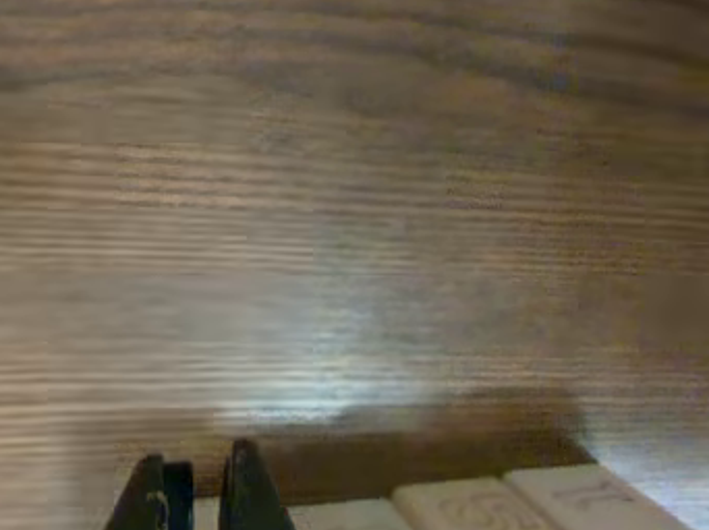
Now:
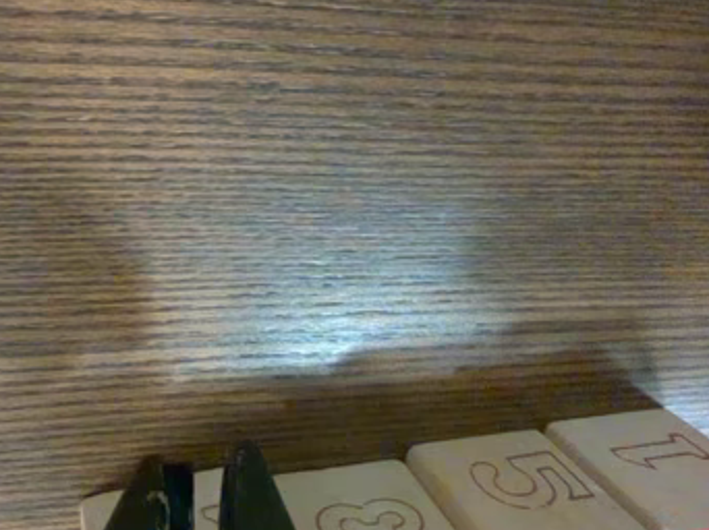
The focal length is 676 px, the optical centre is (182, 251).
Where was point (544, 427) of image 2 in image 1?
[500, 475]
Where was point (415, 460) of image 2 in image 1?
[399, 498]
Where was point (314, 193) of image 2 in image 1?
[319, 286]
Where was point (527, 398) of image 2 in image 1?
[487, 452]
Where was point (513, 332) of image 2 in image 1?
[473, 395]
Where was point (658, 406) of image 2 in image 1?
[593, 462]
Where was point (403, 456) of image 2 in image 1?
[389, 495]
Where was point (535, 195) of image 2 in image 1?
[483, 291]
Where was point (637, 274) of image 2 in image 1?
[566, 353]
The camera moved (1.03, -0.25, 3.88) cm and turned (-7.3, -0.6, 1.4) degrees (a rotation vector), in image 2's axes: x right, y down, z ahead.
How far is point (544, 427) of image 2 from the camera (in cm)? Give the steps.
Match in image 1: (500, 475)
Lens distortion: small
With the camera's turn undone = (500, 475) rotated by (7.3, 0.6, -1.4) degrees = (502, 376)
Disparity in y = 376 - 427 = -51 px
Pixels from centre = 376 - 251 = 125 px
Depth = (focal length · move down - pixels from centre · move ahead) / disparity = (676 · (-0.25) - 125 · 3.88) / (-51) = (-169 - 485) / (-51) = -654 / (-51) = 12.8 cm
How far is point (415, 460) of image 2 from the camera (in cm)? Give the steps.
Match in image 1: (399, 498)
Lens distortion: small
With the camera's turn undone = (399, 498) rotated by (7.3, 0.6, -1.4) degrees = (404, 400)
Disparity in y = 400 - 460 = -60 px
Pixels from centre = 400 - 251 = 149 px
Depth = (focal length · move down - pixels from centre · move ahead) / disparity = (676 · (-0.25) - 149 · 3.88) / (-60) = (-169 - 578.12) / (-60) = -747.12 / (-60) = 12.5 cm
